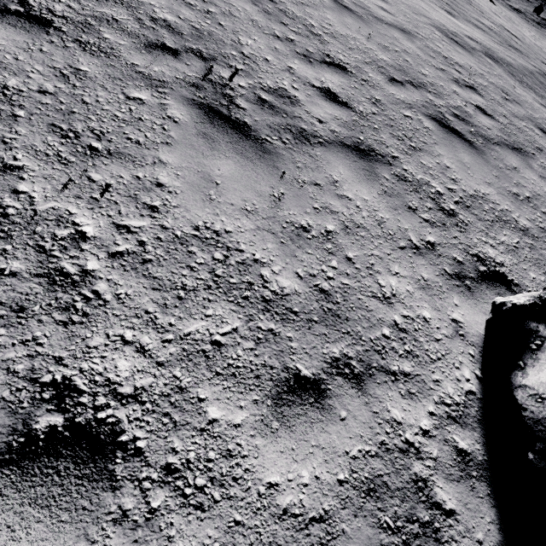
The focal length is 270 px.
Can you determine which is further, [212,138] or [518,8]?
[518,8]

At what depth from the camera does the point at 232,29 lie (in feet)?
13.4

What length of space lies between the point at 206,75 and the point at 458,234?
368cm

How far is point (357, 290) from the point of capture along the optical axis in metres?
2.49

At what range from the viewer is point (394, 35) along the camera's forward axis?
6.36m

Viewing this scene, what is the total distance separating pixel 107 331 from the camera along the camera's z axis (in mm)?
1710

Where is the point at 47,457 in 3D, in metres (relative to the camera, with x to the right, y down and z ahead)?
(-1.12, 0.91, 1.35)

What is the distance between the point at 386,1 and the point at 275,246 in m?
9.94

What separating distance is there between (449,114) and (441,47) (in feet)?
12.5

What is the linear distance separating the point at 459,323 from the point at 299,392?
1.84m

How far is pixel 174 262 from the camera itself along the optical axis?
2.08 meters

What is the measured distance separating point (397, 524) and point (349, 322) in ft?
4.21

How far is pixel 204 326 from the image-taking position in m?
1.91

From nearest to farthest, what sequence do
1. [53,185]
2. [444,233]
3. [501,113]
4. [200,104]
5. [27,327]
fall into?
1. [27,327]
2. [53,185]
3. [200,104]
4. [444,233]
5. [501,113]

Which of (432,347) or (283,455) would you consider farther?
(432,347)

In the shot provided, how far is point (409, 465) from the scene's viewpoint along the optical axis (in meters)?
1.86

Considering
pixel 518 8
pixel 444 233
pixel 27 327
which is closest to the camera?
pixel 27 327

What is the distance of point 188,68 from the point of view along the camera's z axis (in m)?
3.30

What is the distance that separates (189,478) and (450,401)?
2024 mm

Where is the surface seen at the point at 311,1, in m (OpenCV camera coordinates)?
(0.81, -5.70, 5.73)

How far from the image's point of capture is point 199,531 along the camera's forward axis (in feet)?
4.55

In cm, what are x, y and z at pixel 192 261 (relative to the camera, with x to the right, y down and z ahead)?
(-63, -9, 213)

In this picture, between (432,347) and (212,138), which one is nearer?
(432,347)
